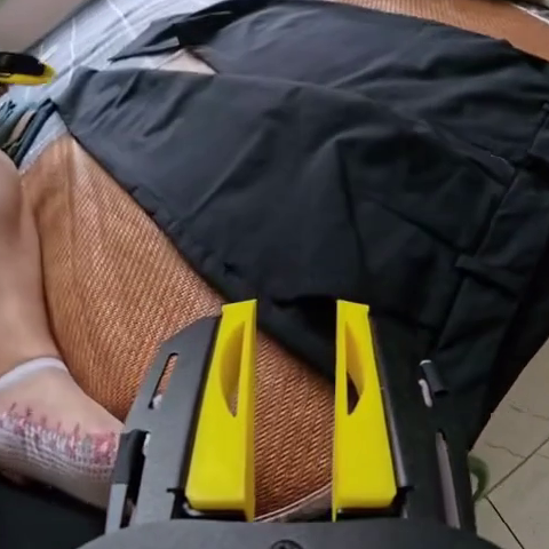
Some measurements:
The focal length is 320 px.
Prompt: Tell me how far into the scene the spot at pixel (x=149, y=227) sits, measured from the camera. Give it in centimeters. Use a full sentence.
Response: Along the camera's viewing axis, the spot at pixel (x=149, y=227) is 31.3cm out.

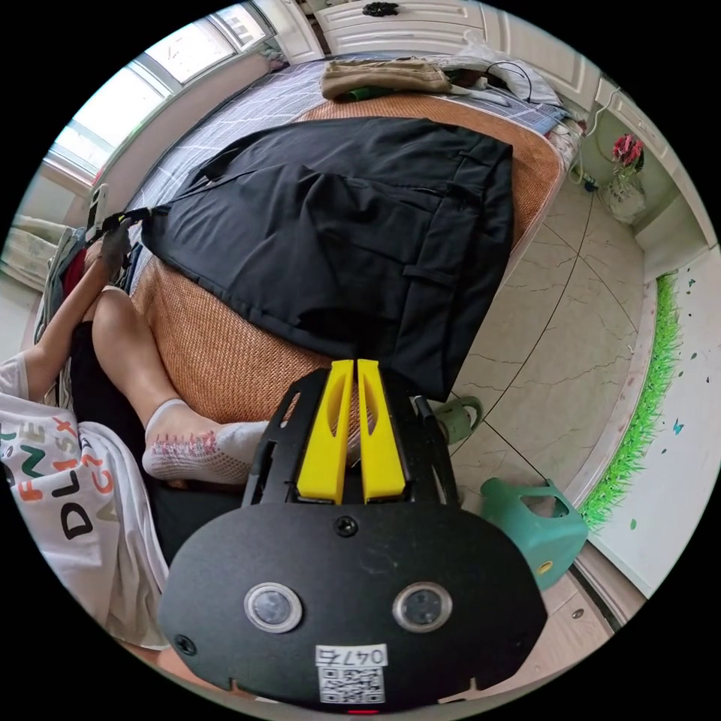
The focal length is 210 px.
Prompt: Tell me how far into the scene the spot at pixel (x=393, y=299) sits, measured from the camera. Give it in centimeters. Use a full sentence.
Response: Along the camera's viewing axis, the spot at pixel (x=393, y=299) is 19.6cm out.

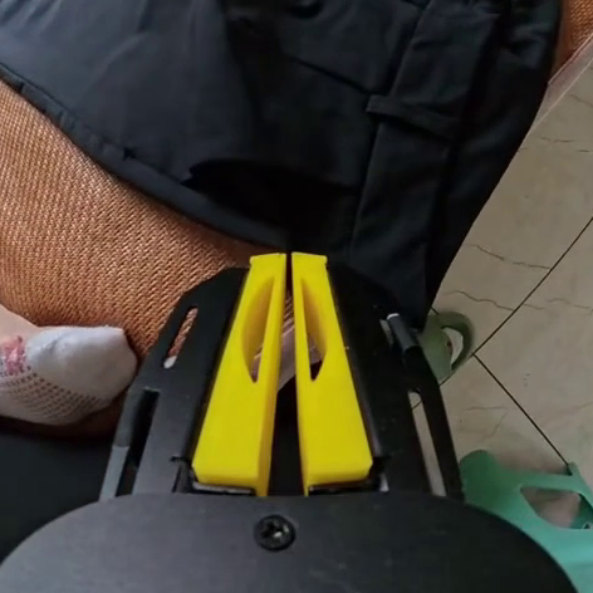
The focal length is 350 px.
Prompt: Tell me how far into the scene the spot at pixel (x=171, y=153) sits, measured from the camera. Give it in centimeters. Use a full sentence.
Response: Along the camera's viewing axis, the spot at pixel (x=171, y=153) is 20.5cm out.

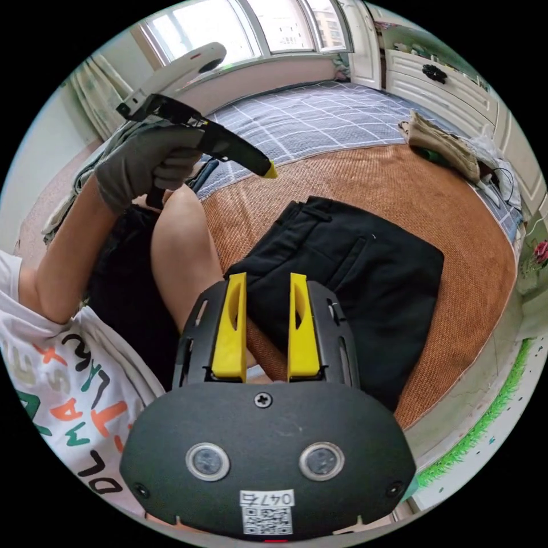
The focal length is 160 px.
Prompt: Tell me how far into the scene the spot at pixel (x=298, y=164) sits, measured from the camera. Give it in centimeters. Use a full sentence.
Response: Along the camera's viewing axis, the spot at pixel (x=298, y=164) is 36.9cm out.

